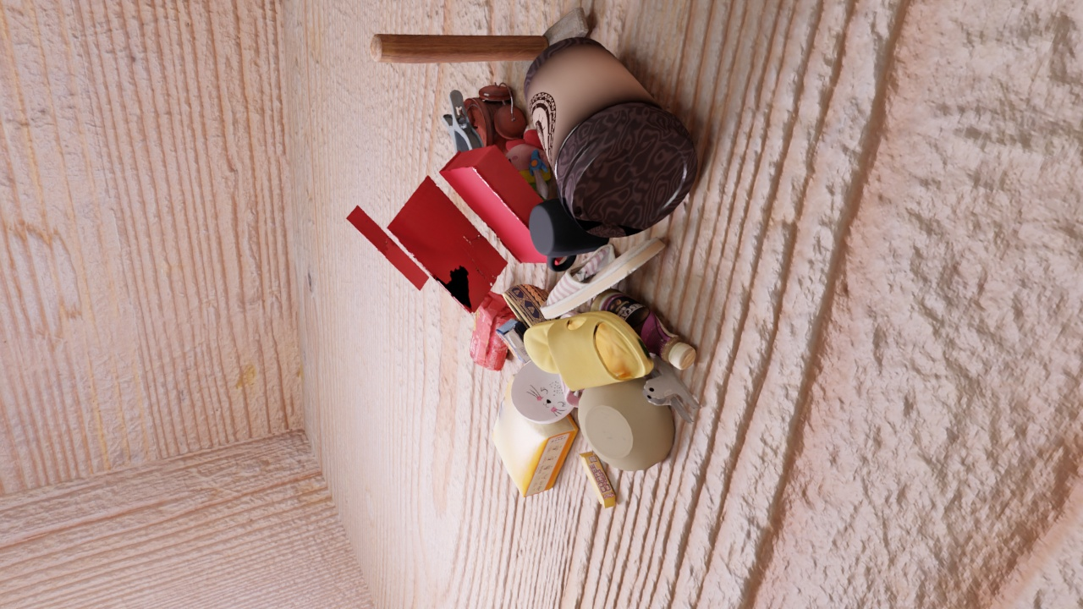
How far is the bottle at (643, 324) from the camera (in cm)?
104.8
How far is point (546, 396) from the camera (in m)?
1.267
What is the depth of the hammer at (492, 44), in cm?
107.2
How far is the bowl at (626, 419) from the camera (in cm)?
110.0
